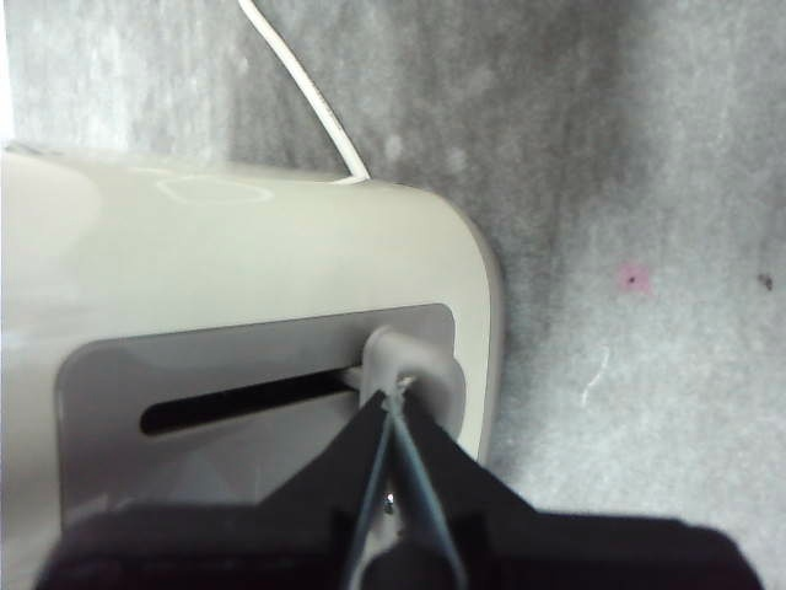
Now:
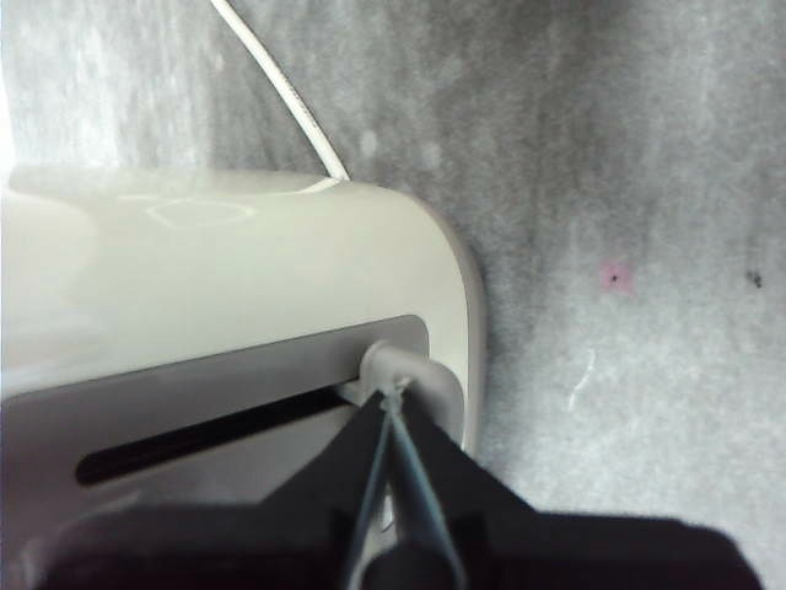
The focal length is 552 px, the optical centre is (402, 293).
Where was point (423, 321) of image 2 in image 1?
[450, 310]
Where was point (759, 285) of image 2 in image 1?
[770, 288]
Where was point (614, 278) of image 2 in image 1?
[632, 279]
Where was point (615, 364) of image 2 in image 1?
[629, 361]
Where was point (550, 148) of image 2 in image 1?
[575, 156]
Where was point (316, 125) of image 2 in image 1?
[340, 128]
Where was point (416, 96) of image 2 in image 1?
[445, 104]
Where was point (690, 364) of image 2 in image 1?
[702, 361]
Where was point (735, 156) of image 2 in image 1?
[751, 168]
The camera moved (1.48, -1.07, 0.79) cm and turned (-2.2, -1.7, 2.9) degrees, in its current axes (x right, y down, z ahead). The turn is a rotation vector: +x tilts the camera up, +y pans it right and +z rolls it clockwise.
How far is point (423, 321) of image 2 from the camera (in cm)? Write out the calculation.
In image 1: (450, 310)
Lens distortion: small
With the camera's turn undone = (450, 310) rotated by (2.2, 1.7, -2.9) degrees = (467, 286)
Disparity in x = 467 − 423 = 44 px
Pixels from centre = 467 − 402 = 65 px
Depth = (focal length × move right − pixels from centre × move ahead) ÷ disparity = (552 × 1.48 − 65 × 0.79) ÷ 44 = (816.96 − 51.35) ÷ 44 = 765.61 ÷ 44 = 17.4 cm
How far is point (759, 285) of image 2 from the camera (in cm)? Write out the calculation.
In image 1: (770, 288)
Lens distortion: small
With the camera's turn undone = (770, 288) rotated by (2.2, 1.7, -2.9) degrees = (794, 247)
Disparity in y = 247 − 285 = -38 px
Pixels from centre = 247 − 293 = -46 px
Depth = (focal length × move down − pixels from centre × move ahead) ÷ disparity = (552 × (-1.07) − (-46) × 0.79) ÷ (-38) = (-590.64 − (-36.34)) ÷ (-38) = -554.3 ÷ (-38) = 14.6 cm
